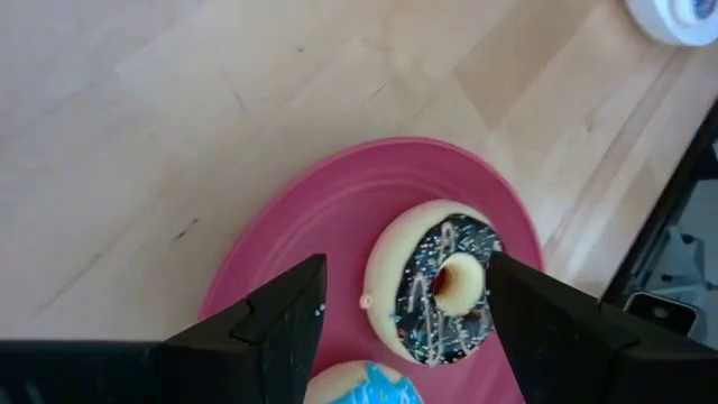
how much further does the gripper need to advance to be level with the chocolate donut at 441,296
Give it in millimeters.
About 56 mm.

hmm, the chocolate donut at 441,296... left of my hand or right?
Right.

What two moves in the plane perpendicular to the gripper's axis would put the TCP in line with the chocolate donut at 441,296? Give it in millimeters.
Right: 29 mm, then down: 48 mm.

